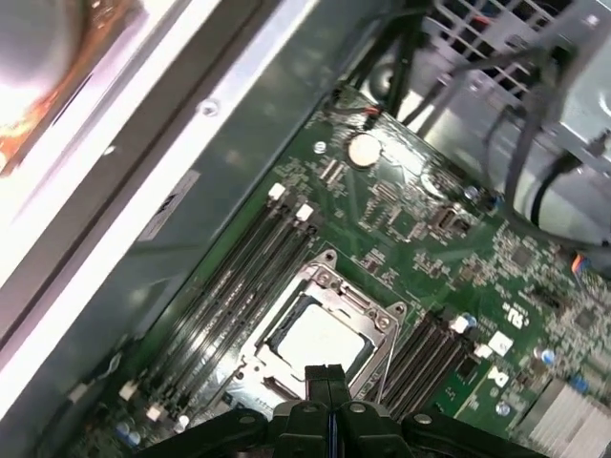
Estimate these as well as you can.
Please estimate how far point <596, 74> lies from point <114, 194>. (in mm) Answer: Around 194 millimeters, point to point.
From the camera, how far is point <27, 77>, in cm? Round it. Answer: Roughly 25 centimeters from the viewpoint.
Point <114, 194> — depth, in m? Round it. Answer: That's 0.09 meters.
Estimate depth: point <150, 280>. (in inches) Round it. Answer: Roughly 7 inches from the viewpoint.
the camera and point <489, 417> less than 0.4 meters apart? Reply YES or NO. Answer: YES
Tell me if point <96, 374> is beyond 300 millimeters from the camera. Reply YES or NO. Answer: NO
